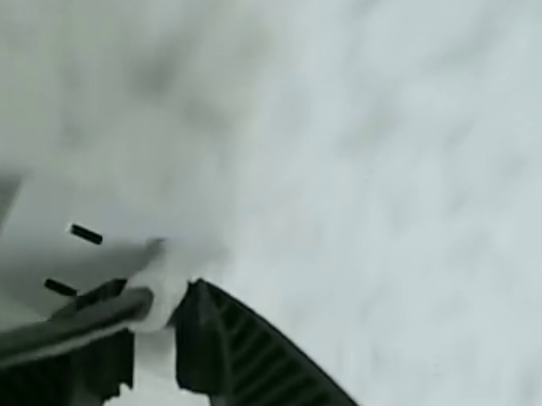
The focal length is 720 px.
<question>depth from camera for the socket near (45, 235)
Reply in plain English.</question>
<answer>About 13.6 cm from the camera.</answer>
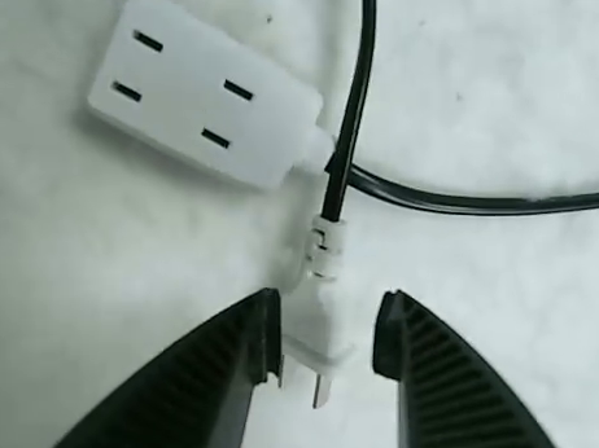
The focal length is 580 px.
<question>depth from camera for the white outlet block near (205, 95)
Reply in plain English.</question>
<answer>About 13.2 cm from the camera.</answer>
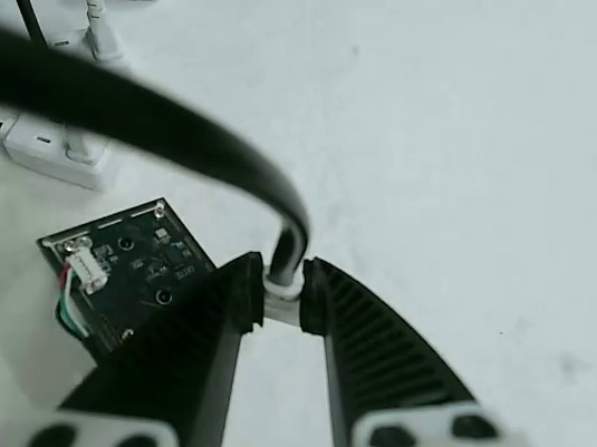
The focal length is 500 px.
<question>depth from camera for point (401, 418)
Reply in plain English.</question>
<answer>About 8.1 cm from the camera.</answer>
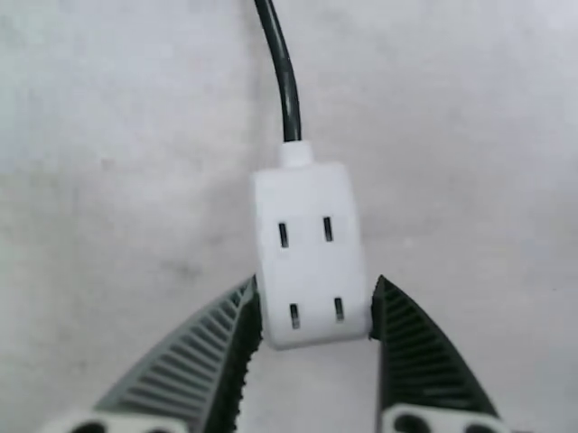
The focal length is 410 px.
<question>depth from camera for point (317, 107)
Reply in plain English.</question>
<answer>About 13.7 cm from the camera.</answer>
